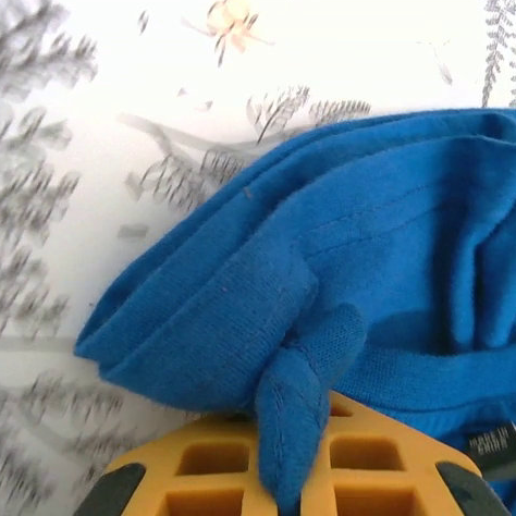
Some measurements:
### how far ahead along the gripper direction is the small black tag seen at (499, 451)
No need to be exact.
1 cm

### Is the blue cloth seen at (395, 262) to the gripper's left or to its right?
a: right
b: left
a

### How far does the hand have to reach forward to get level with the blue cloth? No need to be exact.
2 cm

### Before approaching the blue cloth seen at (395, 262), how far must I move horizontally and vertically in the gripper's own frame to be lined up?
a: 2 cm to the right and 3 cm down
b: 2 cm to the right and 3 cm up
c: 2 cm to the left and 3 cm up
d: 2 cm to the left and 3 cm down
b

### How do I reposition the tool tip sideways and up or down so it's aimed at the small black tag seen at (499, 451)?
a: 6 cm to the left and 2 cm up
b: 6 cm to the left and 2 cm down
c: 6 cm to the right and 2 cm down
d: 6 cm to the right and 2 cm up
c

